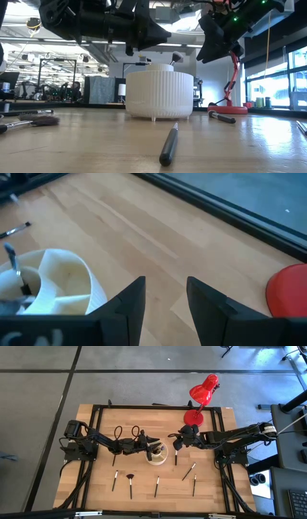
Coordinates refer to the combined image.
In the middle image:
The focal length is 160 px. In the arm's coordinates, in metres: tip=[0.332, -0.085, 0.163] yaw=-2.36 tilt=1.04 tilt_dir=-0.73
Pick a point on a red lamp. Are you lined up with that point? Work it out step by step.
Red lamp: pixel (287, 290)
Where the gripper would land if lowered straight down: (167, 338)
Error right in the picture ~ 0.197 m
Error up in the picture ~ 0.064 m
Picture right, in the arm's axes = (cos(yaw), sin(yaw)) = (cos(-2.36), sin(-2.36)) = (-0.710, -0.704)
Picture up, in the arm's axes = (-sin(yaw), cos(yaw)) = (0.704, -0.710)
Move = error right * picture right + error up * picture up = 0.197 * (-0.710, -0.704) + 0.064 * (0.704, -0.710) = (-0.095, -0.184) m
Goal = tip + move = (0.332, -0.085) + (-0.095, -0.184) = (0.237, -0.269) m
Length of the move = sqrt((-0.095)**2 + (-0.184)**2) = 0.207 m
Lined up (within 0.02 m)? 0.207 >= 0.02, so no
